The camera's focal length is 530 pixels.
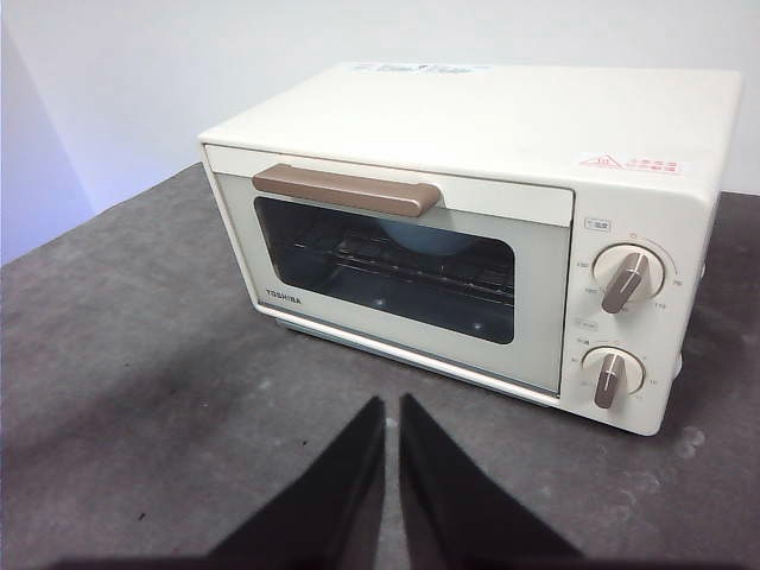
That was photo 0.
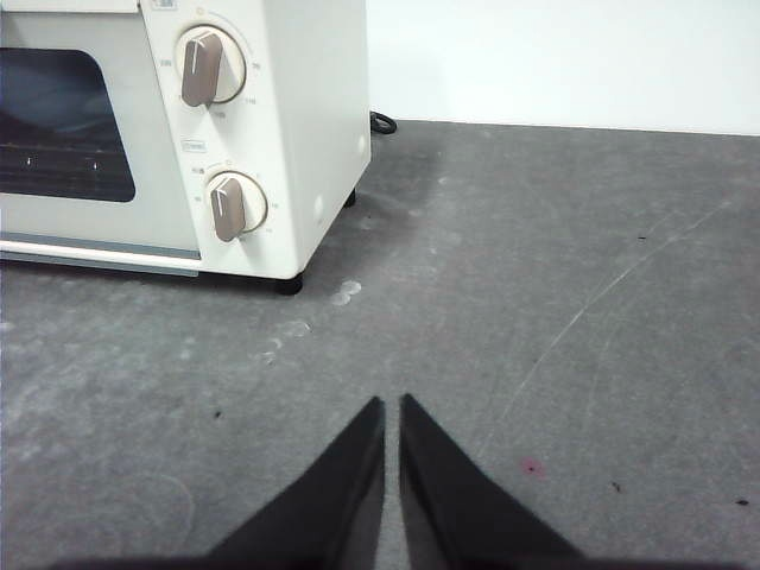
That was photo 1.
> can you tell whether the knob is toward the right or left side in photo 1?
left
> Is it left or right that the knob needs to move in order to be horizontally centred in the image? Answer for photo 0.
left
